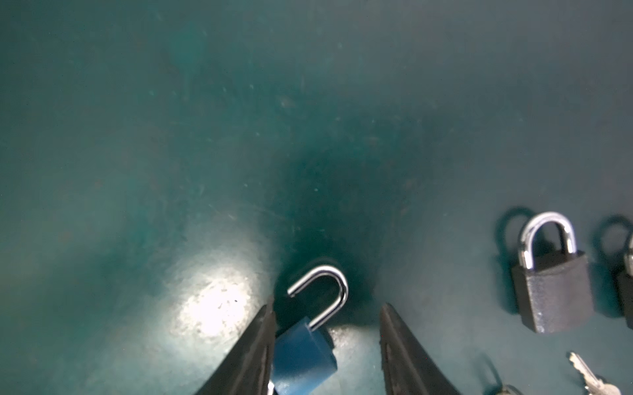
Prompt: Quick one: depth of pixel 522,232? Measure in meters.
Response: 0.104 m or so.

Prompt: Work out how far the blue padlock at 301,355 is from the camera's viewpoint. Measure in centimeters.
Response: Depth: 9.3 cm.

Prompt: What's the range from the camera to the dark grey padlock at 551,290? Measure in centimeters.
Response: Roughly 10.1 cm.

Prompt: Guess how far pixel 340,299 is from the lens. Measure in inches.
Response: Estimated at 4.0 in.

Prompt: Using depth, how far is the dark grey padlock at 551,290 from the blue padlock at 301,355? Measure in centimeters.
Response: approx 11.5 cm

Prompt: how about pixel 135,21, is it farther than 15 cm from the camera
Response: no

